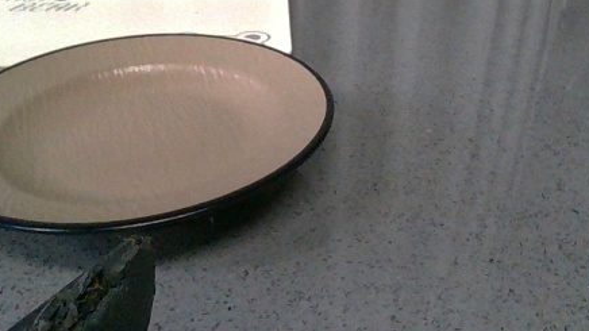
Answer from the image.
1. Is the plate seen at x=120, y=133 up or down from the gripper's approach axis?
Shift down.
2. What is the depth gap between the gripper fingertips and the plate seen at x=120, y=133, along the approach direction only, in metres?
0.214 m or so.
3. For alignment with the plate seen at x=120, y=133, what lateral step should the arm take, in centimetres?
From here, 13.0 cm left.
